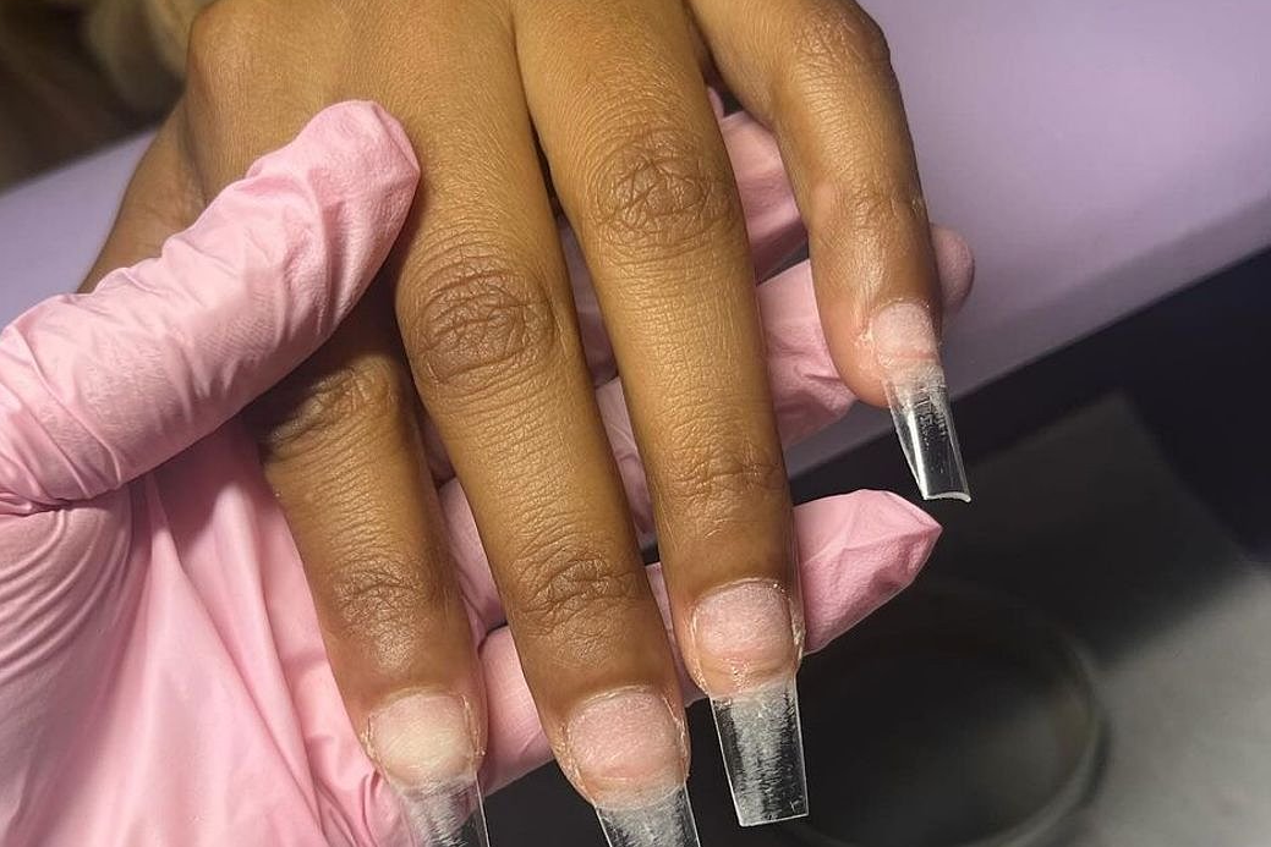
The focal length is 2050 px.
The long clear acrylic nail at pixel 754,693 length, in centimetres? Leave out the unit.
3

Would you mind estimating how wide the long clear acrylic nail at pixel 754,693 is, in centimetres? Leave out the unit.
1

